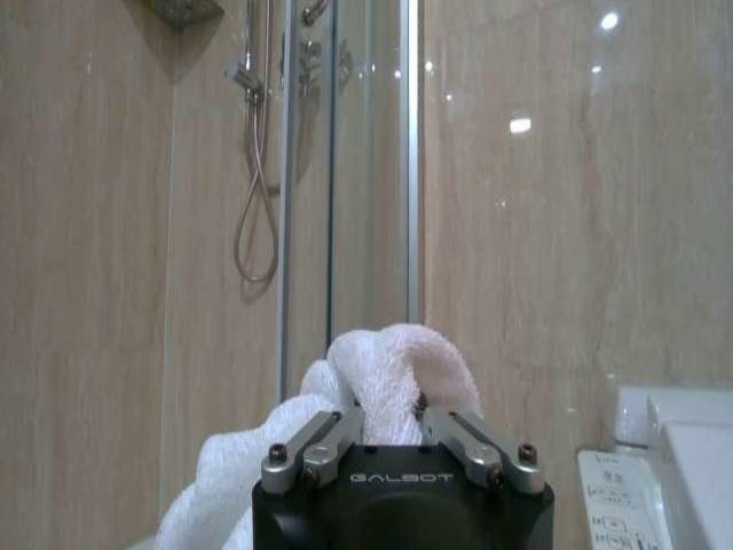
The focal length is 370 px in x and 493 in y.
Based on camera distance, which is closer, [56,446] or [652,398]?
[652,398]

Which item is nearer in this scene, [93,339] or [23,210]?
[23,210]

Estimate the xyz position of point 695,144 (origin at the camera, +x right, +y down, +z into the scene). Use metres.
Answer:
(0.648, -0.204, 0.741)

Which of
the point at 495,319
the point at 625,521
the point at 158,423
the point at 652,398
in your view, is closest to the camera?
the point at 625,521

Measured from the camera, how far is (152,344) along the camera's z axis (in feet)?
3.97

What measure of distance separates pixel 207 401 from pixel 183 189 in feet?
1.75

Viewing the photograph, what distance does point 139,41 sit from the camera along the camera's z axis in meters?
1.20

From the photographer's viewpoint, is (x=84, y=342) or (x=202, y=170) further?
(x=202, y=170)

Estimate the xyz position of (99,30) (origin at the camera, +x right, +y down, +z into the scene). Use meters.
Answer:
(-0.798, -0.552, 1.085)

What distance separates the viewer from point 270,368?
1070mm

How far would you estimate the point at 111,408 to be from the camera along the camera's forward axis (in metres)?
1.09

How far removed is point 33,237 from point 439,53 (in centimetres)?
108.8

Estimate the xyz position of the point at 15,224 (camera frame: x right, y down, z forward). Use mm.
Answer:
(-866, -105, 902)

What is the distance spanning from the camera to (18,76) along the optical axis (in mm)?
915

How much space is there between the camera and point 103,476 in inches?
41.91

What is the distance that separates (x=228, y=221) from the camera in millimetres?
1171

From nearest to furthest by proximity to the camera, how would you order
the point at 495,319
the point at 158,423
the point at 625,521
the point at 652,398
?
the point at 625,521
the point at 652,398
the point at 495,319
the point at 158,423

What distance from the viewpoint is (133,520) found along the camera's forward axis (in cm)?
113.8

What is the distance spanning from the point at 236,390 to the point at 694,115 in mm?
1215

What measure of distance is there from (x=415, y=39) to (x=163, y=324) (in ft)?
3.37

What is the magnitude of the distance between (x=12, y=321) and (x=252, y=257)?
0.57 metres

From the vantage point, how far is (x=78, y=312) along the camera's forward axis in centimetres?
101.8

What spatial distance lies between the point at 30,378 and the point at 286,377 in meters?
0.84
